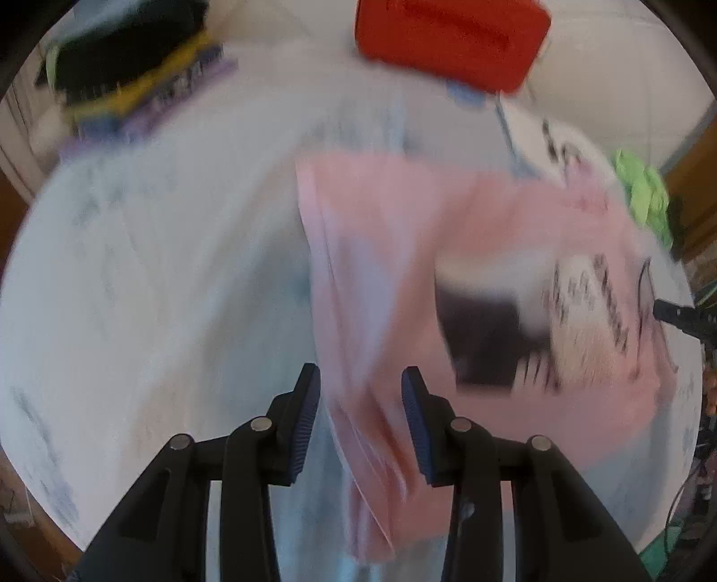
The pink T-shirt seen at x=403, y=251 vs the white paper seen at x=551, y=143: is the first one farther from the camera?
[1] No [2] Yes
[1] No

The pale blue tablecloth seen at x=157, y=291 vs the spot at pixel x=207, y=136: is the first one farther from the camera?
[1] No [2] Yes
[1] No

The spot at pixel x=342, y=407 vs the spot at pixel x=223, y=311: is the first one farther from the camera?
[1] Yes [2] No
[2] No

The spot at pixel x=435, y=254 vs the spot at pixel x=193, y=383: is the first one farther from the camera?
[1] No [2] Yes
[2] Yes

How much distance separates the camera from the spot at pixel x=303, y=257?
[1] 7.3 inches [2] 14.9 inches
[1] 7.3 inches

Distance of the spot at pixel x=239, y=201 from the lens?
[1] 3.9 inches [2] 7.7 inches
[2] 7.7 inches

